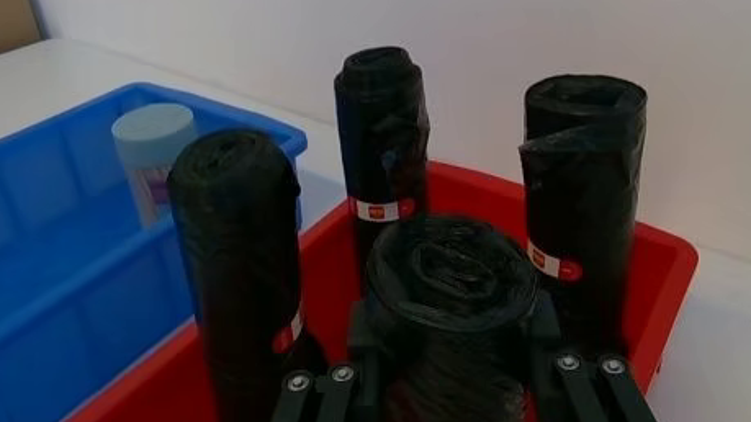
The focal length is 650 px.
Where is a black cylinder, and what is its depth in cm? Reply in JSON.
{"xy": [233, 179], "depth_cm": 20.5}
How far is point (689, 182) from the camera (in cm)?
41.2
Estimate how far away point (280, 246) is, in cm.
22.0
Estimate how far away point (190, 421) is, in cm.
27.1
